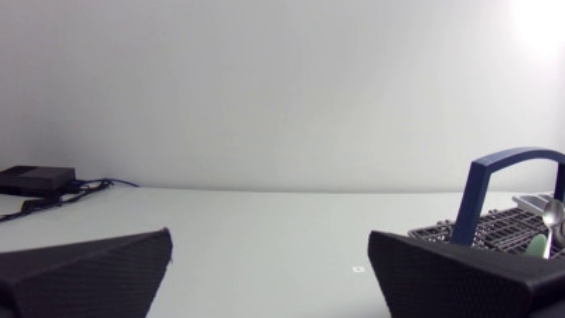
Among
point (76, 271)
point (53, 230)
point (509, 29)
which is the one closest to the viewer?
point (76, 271)

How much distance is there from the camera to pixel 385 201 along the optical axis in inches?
29.47

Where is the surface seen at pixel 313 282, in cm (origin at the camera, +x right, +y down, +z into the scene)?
(4.3, 17.0, 41.1)

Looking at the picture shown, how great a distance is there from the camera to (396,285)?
0.278 ft

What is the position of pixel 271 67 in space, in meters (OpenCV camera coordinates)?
(-0.026, -0.221, 0.744)

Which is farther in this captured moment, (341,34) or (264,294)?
(341,34)

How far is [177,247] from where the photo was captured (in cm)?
48.7

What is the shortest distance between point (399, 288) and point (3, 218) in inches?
29.56

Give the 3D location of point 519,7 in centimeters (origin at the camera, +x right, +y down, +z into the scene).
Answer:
(78.5, -49.4, 73.2)

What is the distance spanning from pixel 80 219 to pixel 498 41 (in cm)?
120.3

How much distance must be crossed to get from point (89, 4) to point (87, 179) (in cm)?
49.4

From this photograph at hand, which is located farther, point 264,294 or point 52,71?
point 52,71

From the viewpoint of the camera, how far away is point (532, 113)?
812 mm

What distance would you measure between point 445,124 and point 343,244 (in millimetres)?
509

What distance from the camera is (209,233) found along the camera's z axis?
54.7 centimetres

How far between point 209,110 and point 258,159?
17.3 cm

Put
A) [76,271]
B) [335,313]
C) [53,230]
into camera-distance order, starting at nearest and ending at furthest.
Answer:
1. [76,271]
2. [335,313]
3. [53,230]

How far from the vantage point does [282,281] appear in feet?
1.36

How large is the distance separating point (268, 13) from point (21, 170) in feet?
2.60

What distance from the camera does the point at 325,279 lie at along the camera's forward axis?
1.372 feet

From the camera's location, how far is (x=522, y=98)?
79.8 cm

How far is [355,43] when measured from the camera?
74.2 cm

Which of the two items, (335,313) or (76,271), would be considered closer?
(76,271)
